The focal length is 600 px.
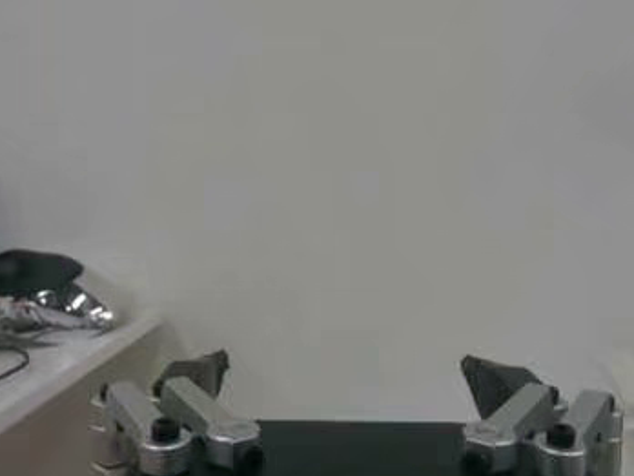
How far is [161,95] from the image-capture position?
2.505 ft

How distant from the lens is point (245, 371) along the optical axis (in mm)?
782

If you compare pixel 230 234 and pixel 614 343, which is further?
pixel 230 234

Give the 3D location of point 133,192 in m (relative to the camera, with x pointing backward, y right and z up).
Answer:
(-0.786, -0.240, 0.060)

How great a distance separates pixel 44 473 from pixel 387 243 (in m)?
0.596

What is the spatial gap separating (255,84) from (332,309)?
29.2 centimetres

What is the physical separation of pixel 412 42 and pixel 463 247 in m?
0.245

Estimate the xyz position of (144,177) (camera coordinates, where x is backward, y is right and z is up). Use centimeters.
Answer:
(-78.0, -22.4, 7.9)

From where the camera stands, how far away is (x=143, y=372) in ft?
2.660

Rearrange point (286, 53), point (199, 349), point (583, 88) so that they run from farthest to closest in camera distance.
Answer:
point (199, 349)
point (286, 53)
point (583, 88)

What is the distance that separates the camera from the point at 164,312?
79.6cm

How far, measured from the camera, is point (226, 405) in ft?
2.600

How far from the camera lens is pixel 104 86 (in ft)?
2.557

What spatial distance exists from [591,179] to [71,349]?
0.604 meters

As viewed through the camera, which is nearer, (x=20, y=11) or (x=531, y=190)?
(x=531, y=190)

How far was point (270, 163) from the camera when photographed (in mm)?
742

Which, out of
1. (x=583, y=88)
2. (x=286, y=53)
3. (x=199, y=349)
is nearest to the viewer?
(x=583, y=88)

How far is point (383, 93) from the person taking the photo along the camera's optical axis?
702mm

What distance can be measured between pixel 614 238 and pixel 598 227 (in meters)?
0.021

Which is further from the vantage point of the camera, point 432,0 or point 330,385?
point 330,385

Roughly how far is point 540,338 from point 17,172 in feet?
2.338

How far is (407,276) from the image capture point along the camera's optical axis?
72.2 centimetres

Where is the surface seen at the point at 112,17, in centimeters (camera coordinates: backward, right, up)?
(-76.7, -26.5, 28.5)
